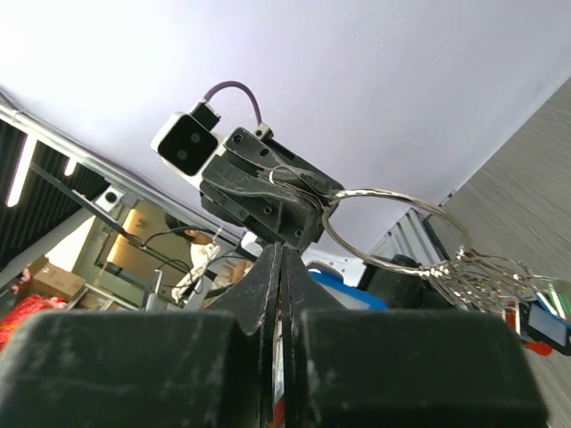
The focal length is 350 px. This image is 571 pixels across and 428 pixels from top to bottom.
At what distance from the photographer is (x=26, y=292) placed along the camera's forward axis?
3.47 meters

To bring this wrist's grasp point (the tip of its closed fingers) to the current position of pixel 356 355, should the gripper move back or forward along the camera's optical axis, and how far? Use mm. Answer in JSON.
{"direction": "back", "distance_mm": 114}

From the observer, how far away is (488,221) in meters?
0.55

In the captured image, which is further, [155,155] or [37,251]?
[37,251]

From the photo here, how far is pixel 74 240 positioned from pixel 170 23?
4.09 meters

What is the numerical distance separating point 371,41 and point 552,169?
13.90 inches

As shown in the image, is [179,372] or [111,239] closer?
[179,372]

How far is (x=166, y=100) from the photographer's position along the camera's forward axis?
0.69 m

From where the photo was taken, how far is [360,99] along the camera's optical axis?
26.03 inches

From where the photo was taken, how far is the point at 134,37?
0.63m

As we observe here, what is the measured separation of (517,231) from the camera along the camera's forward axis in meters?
0.49

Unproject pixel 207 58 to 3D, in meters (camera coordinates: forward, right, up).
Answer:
(0.643, -0.147, 0.288)

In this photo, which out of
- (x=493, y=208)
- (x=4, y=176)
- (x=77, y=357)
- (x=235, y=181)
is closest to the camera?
(x=77, y=357)

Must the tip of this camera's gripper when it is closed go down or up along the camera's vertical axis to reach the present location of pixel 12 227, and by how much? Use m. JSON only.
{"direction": "down", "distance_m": 0.119}

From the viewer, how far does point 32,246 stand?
3707 mm

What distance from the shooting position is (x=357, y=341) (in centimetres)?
3.6

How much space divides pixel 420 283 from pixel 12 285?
13.729 feet

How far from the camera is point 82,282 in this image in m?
3.75

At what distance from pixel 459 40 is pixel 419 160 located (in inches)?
8.75

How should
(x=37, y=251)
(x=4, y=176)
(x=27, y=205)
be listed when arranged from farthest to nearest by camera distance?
(x=37, y=251) > (x=27, y=205) > (x=4, y=176)

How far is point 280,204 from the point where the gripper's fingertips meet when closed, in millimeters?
102

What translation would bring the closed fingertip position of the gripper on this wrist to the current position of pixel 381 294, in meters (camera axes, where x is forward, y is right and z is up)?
(0.303, 0.125, -0.087)

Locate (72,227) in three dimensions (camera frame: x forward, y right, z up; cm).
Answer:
(402.6, -248.9, -16.5)

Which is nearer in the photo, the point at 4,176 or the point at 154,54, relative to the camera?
the point at 154,54

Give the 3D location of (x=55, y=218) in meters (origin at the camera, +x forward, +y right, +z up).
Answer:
(3.953, -2.640, -0.050)

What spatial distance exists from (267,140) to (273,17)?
41.4cm

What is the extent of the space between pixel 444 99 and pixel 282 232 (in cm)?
53.9
